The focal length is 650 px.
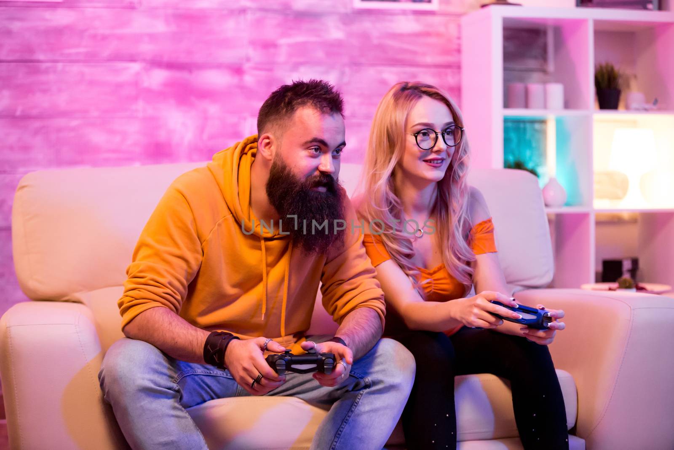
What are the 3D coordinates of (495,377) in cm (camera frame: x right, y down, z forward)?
(41, 39, 169)

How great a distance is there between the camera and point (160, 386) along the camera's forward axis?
4.49 ft

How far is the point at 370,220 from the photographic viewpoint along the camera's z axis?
1842 millimetres

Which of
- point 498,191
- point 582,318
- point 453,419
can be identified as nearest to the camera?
point 453,419

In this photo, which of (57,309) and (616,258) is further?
(616,258)

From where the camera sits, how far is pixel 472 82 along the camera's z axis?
2.99 metres

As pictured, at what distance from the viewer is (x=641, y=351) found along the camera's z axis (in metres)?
1.68

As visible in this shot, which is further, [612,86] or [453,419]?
[612,86]

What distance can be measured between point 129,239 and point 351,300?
0.72 metres

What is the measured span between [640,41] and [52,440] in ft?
10.3

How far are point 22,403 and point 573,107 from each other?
8.59ft

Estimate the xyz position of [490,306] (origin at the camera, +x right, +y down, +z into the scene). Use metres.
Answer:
(0.35, 0.19, 1.50)

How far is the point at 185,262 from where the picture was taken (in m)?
1.53

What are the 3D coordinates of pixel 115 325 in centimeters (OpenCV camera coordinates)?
(-62, 28, 183)

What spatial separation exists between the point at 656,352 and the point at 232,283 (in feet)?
3.61

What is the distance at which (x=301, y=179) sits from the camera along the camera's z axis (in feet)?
5.17

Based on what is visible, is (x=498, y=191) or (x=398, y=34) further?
(x=398, y=34)

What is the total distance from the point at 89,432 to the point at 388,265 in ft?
2.79

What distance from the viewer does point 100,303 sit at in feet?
6.06

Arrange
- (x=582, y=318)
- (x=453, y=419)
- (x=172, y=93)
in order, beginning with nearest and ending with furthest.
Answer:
(x=453, y=419) → (x=582, y=318) → (x=172, y=93)

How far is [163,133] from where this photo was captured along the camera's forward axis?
9.24 feet

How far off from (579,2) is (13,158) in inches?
104

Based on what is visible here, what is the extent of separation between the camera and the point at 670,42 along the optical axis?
3.08 metres
